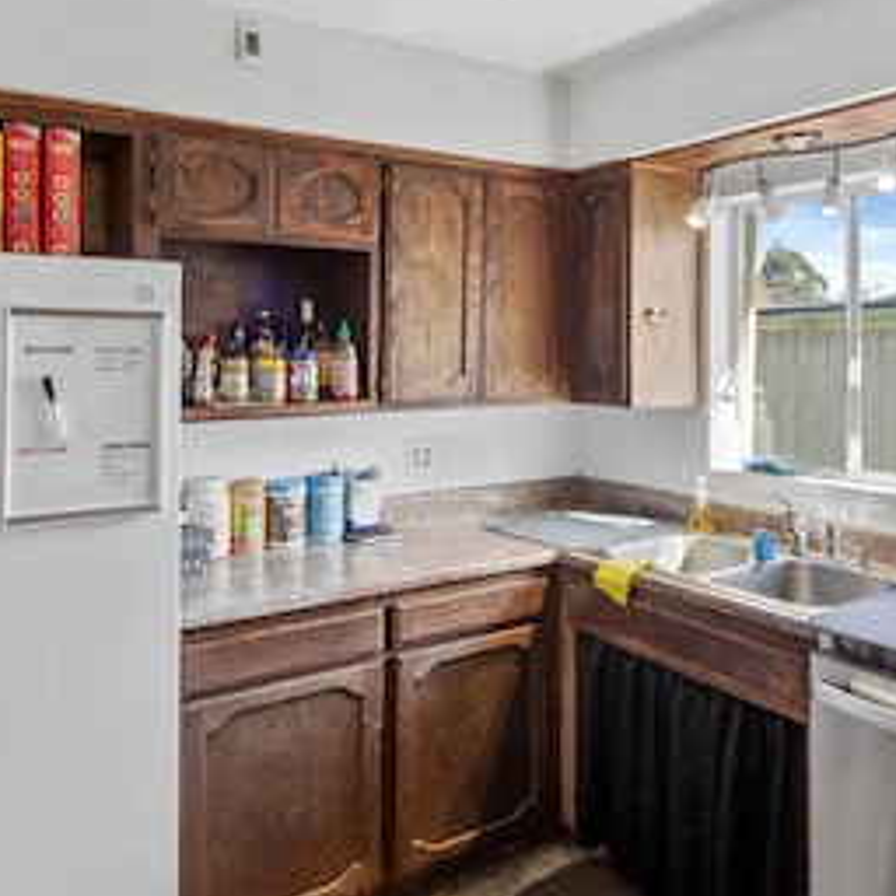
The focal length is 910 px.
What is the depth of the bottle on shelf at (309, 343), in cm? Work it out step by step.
Edge pixels: (307, 298), (306, 402)
Real size ~ 30.7 cm
Size in pixels = sqrt((307 - 306)**2 + (402 - 298)**2) = 104 px
Distance = focal length * real size / size in pixels = 910 * 30.7 / 104 = 268.6 cm
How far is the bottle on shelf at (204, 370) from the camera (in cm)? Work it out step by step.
Edge pixels: (202, 333), (201, 409)
Real size ~ 20.8 cm
Size in pixels = sqrt((202 - 201)**2 + (409 - 333)**2) = 76 px
Distance = focal length * real size / size in pixels = 910 * 20.8 / 76 = 249.1 cm
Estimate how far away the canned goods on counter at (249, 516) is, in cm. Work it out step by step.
Edge pixels: (246, 477), (247, 554)
Real size ~ 21.9 cm
Size in pixels = sqrt((247 - 246)**2 + (554 - 477)**2) = 77 px
Distance = focal length * real size / size in pixels = 910 * 21.9 / 77 = 258.8 cm
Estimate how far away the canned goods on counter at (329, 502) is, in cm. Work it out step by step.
Edge pixels: (326, 471), (326, 544)
Real size ~ 22.0 cm
Size in pixels = 544 - 471 = 73 px
Distance = focal length * real size / size in pixels = 910 * 22.0 / 73 = 274.2 cm
